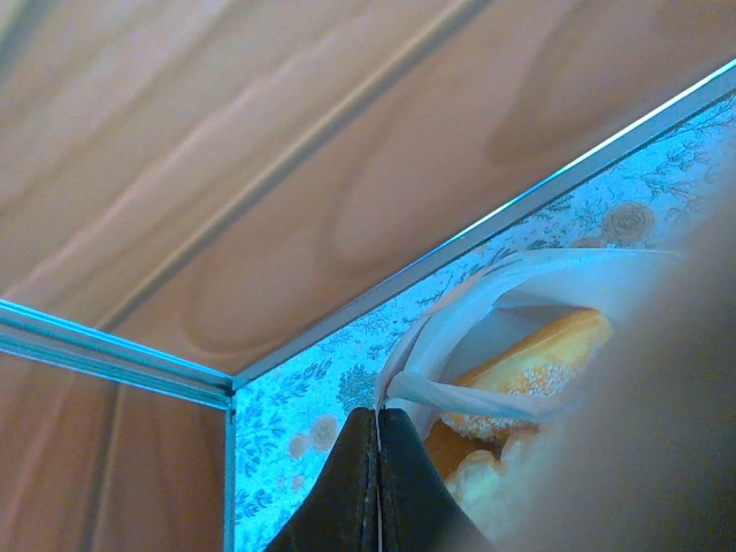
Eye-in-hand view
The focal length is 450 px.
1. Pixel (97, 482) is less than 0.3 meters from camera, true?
no
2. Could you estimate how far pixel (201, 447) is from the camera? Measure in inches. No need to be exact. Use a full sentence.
Pixel (201, 447) is at a depth of 24 inches.
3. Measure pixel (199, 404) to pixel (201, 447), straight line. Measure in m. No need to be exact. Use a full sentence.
Going straight from pixel (199, 404) to pixel (201, 447) covers 0.06 meters.
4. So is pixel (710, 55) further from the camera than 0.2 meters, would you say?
yes
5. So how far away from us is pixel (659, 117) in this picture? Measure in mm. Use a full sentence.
From the viewpoint of this photo, pixel (659, 117) is 398 millimeters away.
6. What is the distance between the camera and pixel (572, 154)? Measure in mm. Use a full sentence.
The z-distance from the camera to pixel (572, 154) is 441 millimeters.
